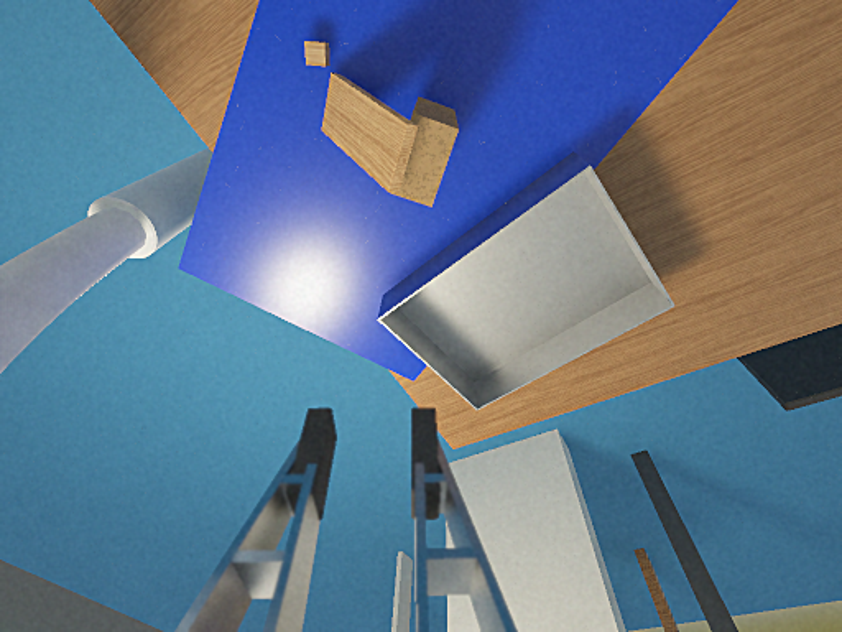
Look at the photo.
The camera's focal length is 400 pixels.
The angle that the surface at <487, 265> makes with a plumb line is 90°.
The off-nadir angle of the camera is 35°.
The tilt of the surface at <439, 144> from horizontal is 0°.
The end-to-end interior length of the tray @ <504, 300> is 12.6 inches.
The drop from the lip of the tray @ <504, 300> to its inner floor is 2.5 inches.
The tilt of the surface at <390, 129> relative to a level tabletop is 54°.
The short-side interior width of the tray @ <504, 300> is 9.1 inches.
